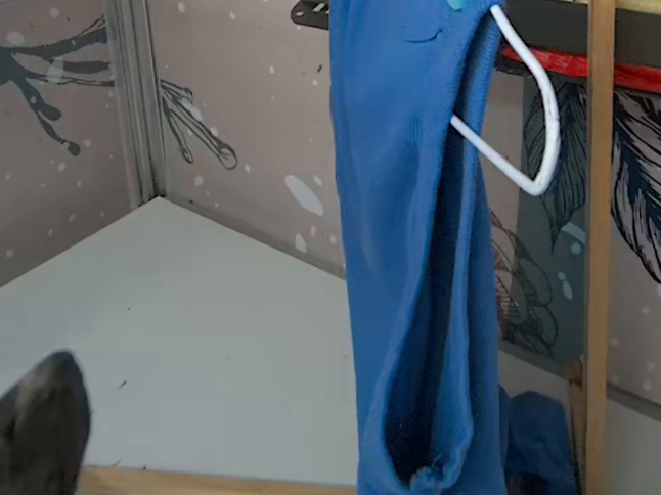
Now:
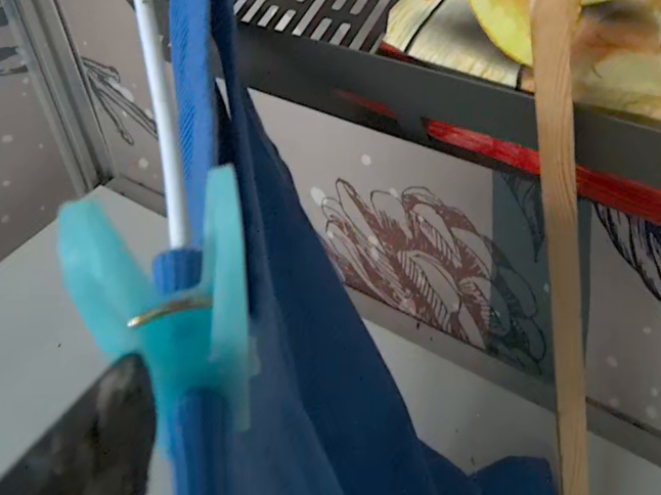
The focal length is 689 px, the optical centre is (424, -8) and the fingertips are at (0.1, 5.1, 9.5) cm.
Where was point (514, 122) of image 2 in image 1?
[571, 30]
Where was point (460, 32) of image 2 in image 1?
out of view
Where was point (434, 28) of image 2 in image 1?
out of view
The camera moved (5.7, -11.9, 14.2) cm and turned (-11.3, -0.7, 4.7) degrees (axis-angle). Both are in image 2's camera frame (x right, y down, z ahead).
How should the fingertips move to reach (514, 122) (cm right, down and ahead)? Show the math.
In image 1: (571, 30)
Lens distortion: small
Without the rotation = (571, 30) rotated by (11.3, 0.7, -4.7) degrees = (578, -119)
Parallax in y = -119 - 122 = -241 px
Pixels from centre = -119 - (-8) = -111 px
Depth = (focal length * move down - pixels from centre * move ahead) / parallax = (689 * (-11.9) - (-111) * 14.2) / (-241) = (-8199.1 - (-1576.2)) / (-241) = -6622.9 / (-241) = 27.5 cm
Right of the camera: about 3.6 cm
Down from the camera: about 4.8 cm
From the fingertips = (right, down, depth) - fingertips = (3.6, 4.8, 27.5) - (0.1, 5.1, 9.5) = (3.5, -0.3, 18.0) cm
Would the fingertips close on that exact spot? no
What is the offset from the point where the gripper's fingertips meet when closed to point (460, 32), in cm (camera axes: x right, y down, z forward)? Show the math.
In image 1: out of view, so can't triangulate
Estimated depth: about 30.1 cm
Right of the camera = (x - centre x) * depth / focal length = (460 - 424) * 30.1 / 689 = 1.6 cm
Down from the camera = (y - centre y) * depth / focal length = (32 - (-8)) * 30.1 / 689 = 1.7 cm
From the fingertips = (right, down, depth) - fingertips = (1.6, 1.7, 30.1) - (0.1, 5.1, 9.5) = (1.5, -3.4, 20.6) cm
Would the fingertips close on that exact spot? no
